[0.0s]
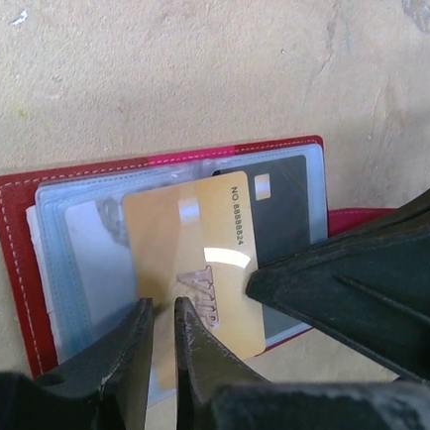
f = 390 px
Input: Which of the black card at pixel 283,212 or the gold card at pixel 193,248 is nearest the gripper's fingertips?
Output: gold card
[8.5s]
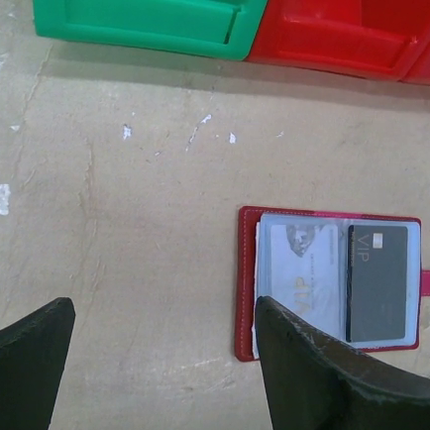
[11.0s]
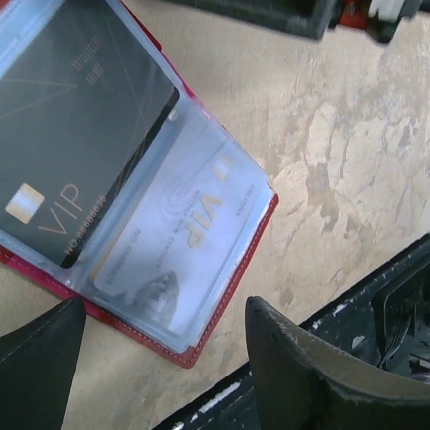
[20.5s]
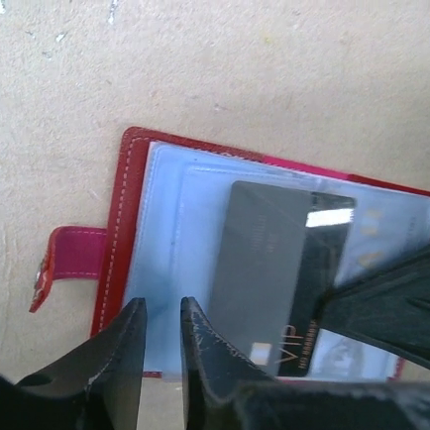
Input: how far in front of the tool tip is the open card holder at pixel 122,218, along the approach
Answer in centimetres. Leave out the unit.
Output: 2.9
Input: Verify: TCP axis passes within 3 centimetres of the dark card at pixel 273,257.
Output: No.
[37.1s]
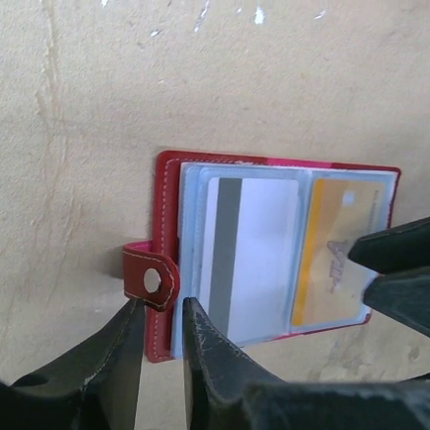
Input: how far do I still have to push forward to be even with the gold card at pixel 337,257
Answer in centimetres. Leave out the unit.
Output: 6.1
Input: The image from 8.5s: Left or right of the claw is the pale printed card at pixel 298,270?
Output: right
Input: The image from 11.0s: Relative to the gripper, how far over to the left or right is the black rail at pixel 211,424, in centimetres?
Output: 2.2 right
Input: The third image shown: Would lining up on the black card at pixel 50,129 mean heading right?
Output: No.
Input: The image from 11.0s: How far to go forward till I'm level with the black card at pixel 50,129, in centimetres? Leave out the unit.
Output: 3.2
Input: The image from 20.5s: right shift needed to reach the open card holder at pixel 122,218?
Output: No.
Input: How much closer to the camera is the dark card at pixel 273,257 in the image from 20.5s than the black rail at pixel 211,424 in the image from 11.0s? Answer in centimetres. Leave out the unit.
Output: 3.8
